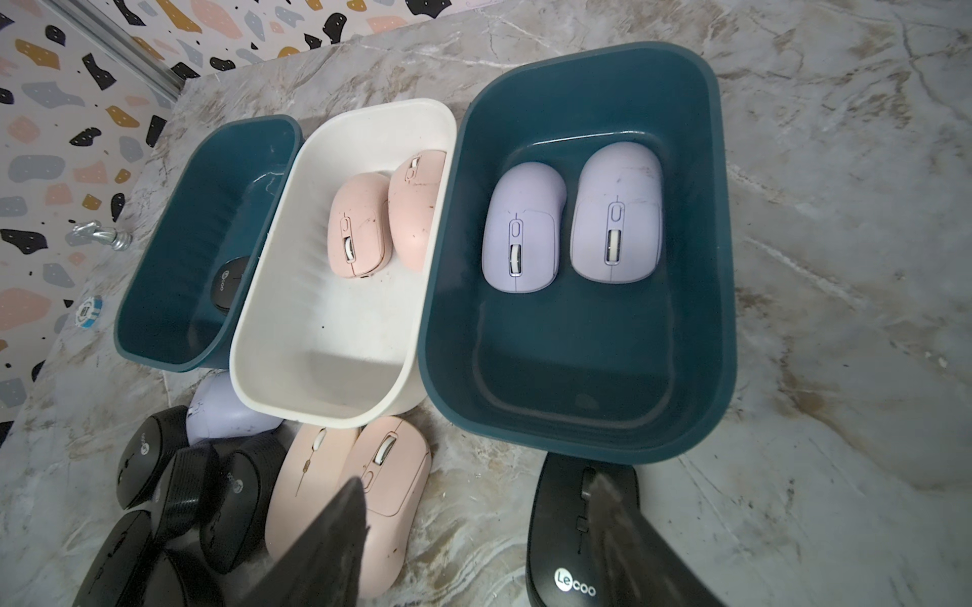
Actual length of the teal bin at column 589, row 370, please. About 24.4 centimetres, I think.
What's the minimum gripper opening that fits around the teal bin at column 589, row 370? Just about 16.3 centimetres.
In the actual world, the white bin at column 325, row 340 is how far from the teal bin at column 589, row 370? Approximately 23.3 centimetres.
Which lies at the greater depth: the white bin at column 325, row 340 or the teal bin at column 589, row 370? the white bin
